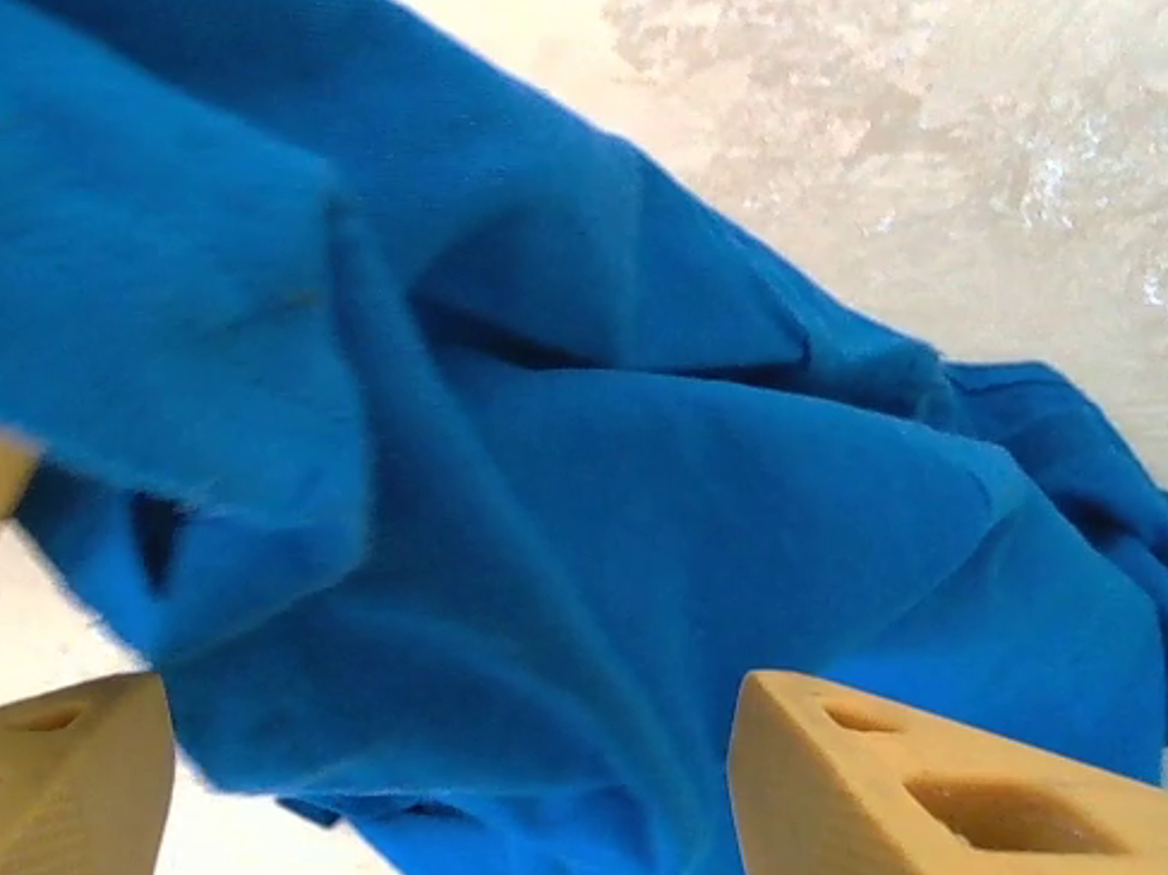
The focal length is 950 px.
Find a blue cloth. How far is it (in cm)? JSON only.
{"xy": [464, 454], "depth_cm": 9.8}
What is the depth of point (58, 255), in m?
0.06
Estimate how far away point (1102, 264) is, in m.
0.31
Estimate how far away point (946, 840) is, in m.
0.06
